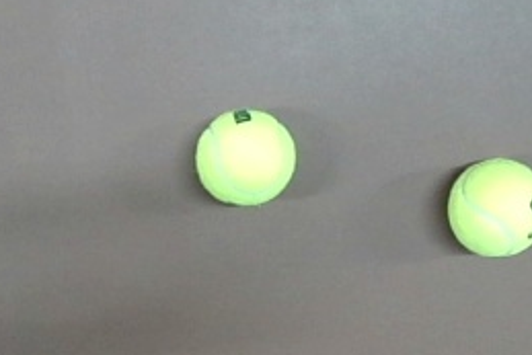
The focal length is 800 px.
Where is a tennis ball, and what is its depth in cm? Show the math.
Pixel: (247, 146)
Edge pixels: (196, 158), (294, 158)
Apparent size = 294 - 196 = 98 px
Actual size: about 6.6 cm
Depth = focal length * actual size / apparent size = 800 * 6.6 / 98 = 53.9 cm
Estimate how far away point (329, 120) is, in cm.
57.6
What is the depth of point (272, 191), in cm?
53.8
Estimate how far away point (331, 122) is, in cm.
57.7
